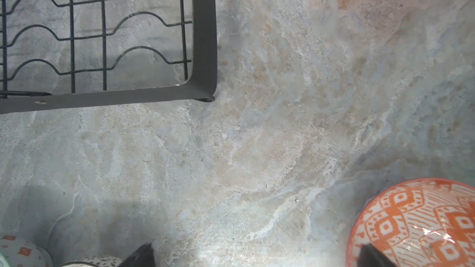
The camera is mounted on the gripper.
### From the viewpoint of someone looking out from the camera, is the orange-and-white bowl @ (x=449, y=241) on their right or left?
right

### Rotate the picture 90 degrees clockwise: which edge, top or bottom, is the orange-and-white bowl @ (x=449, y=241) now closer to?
bottom

